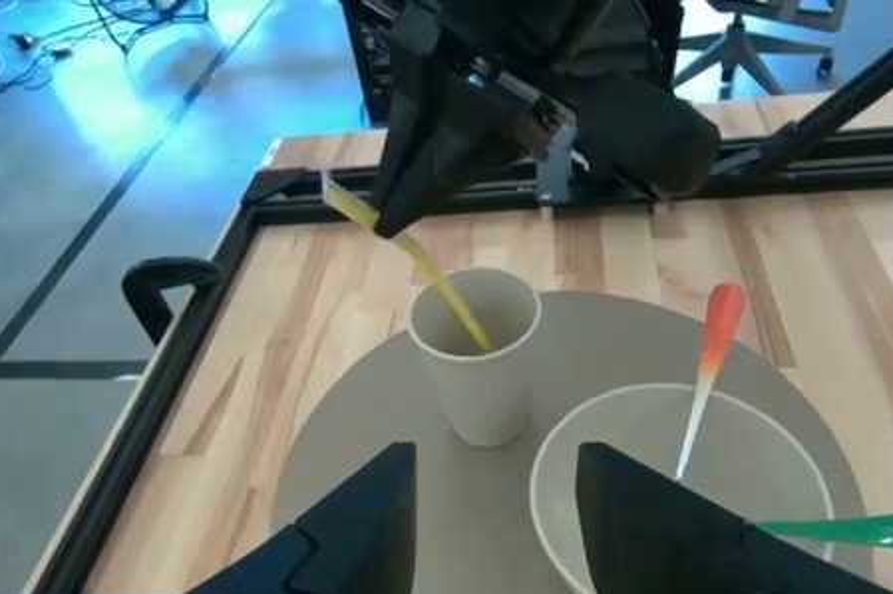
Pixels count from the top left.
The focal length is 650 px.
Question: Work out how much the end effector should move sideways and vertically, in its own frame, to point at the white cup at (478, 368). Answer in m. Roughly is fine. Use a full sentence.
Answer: The in-plane displacement from the gripper axis to the white cup at (478, 368) amounts to 0.01 m right and 0.08 m down.

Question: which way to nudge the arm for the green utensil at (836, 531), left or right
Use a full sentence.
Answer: The green utensil at (836, 531) is positioned to the gripper's right.

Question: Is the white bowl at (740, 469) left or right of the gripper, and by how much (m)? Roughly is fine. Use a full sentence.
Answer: I need to move sideways to line up with the white bowl at (740, 469), and the move is 0.16 m right.

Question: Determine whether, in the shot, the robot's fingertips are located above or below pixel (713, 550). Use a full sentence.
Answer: The robot's fingertips appear above pixel (713, 550) in the shot.

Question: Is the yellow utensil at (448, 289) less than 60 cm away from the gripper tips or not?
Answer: yep

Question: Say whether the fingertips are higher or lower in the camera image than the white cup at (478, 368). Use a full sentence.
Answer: In the camera image, the fingertips appear lower than the white cup at (478, 368).

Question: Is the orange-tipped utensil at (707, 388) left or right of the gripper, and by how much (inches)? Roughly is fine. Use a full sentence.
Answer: The lateral move that lines the hand up with the orange-tipped utensil at (707, 388) is 6 in right.

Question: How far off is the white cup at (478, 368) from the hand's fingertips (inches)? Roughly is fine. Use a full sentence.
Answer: The gap between the jaw tips and the white cup at (478, 368) is about 11 in.

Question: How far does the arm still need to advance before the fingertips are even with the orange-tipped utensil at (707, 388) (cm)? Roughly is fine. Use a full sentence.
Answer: The approach-axis offset between the TCP and the orange-tipped utensil at (707, 388) is 25 cm.

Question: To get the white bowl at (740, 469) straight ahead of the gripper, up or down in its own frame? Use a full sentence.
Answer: To aim directly at the white bowl at (740, 469), the end effector must shift, in its own frame, down.

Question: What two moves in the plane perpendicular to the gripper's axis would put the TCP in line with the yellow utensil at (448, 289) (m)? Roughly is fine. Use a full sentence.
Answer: The sideways and vertical offset from the gripper's axis to the yellow utensil at (448, 289) is 0.01 m left and 0.04 m down.

